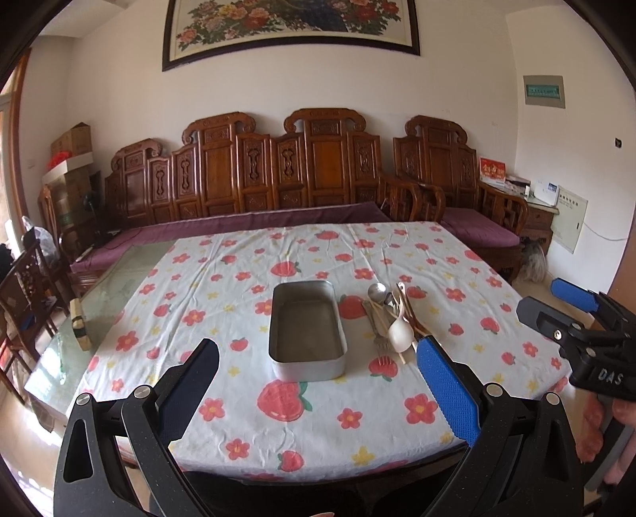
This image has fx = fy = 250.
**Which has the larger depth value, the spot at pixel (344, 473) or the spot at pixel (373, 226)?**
The spot at pixel (373, 226).

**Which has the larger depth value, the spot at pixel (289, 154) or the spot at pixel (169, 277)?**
The spot at pixel (289, 154).

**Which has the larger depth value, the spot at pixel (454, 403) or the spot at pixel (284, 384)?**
The spot at pixel (284, 384).

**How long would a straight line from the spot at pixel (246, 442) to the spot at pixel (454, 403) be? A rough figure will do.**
Around 0.31 m.

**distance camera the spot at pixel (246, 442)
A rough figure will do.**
Around 0.27 m.

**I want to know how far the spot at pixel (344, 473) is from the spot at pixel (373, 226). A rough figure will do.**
Around 0.82 m.

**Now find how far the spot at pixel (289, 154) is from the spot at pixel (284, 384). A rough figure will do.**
Around 1.39 m.

